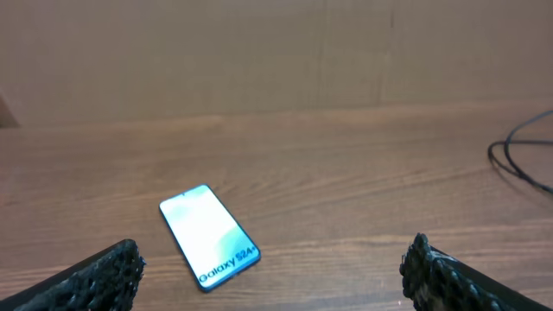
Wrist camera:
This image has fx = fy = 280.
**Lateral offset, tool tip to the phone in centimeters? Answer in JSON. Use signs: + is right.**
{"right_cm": -6.7}

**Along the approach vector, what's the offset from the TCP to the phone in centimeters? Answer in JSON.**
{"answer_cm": 17.4}

